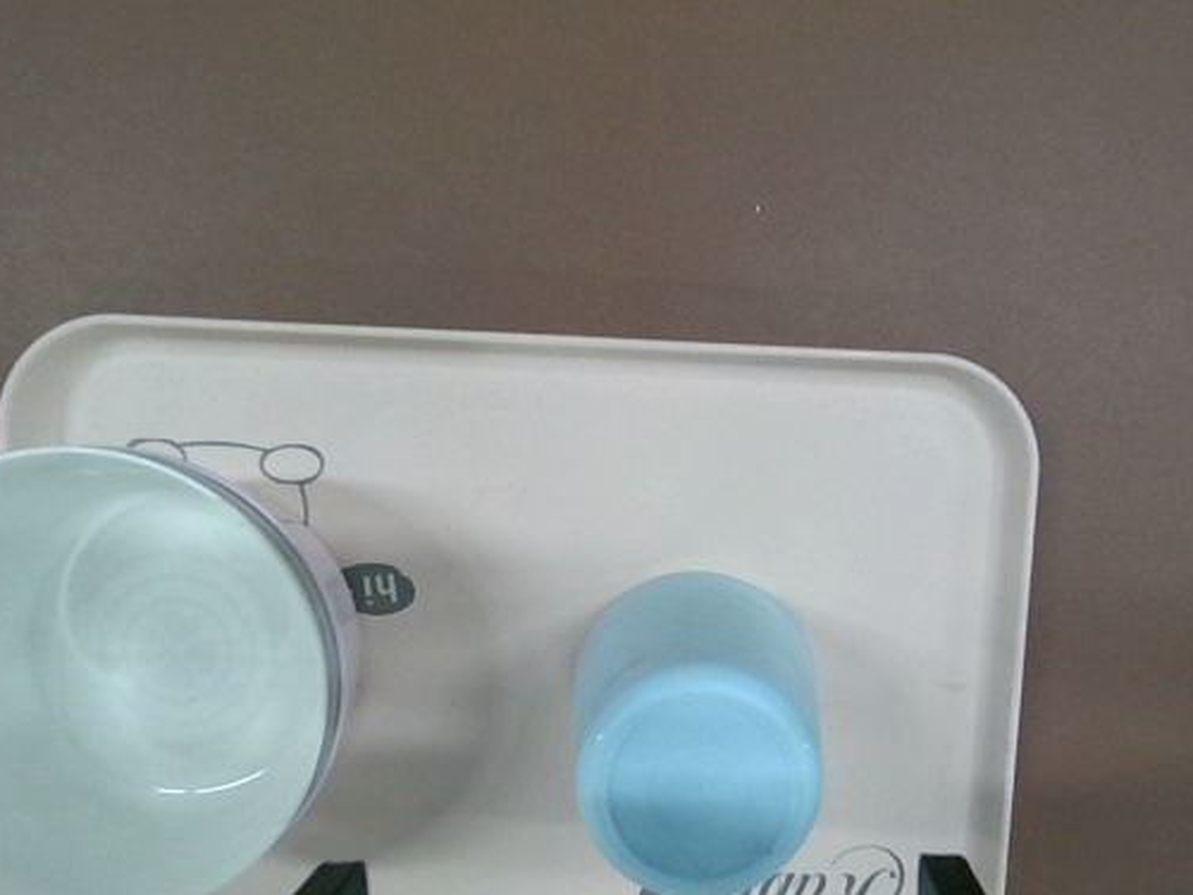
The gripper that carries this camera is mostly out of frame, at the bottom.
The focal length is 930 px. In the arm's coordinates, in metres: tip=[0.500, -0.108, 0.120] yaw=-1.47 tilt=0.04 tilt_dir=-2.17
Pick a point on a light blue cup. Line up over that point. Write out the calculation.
Light blue cup: pixel (695, 671)
Spot straight below the gripper: (655, 786)
Offset right in the image: about 0.009 m
Offset up in the image: about 0.024 m
Image right, in the arm's axes = (cos(yaw), sin(yaw)) = (cos(-1.47), sin(-1.47)) = (0.101, -0.995)
Image up, in the arm's axes = (-sin(yaw), cos(yaw)) = (0.995, 0.101)
Move = offset right * image right + offset up * image up = 0.009 * (0.101, -0.995) + 0.024 * (0.995, 0.101) = (0.025, -0.007) m
Target = tip + move = (0.500, -0.108) + (0.025, -0.007) = (0.525, -0.115) m
Length of the move = sqrt(0.025^2 + (-0.007)^2) = 0.026 m
Lined up already (within 0.02 m)? 0.026 >= 0.02, so no
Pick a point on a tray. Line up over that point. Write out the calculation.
Tray: pixel (499, 480)
Spot straight below the gripper: (655, 786)
Offset right in the image: about -0.048 m
Offset up in the image: about 0.063 m
Image right, in the arm's axes = (cos(yaw), sin(yaw)) = (cos(-1.47), sin(-1.47)) = (0.101, -0.995)
Image up, in the arm's axes = (-sin(yaw), cos(yaw)) = (0.995, 0.101)
Move = offset right * image right + offset up * image up = -0.048 * (0.101, -0.995) + 0.063 * (0.995, 0.101) = (0.058, 0.054) m
Target = tip + move = (0.500, -0.108) + (0.058, 0.054) = (0.558, -0.054) m
Length of the move = sqrt(0.058^2 + 0.054^2) = 0.079 m
Lined up already (within 0.02 m)? 0.079 >= 0.02, so no
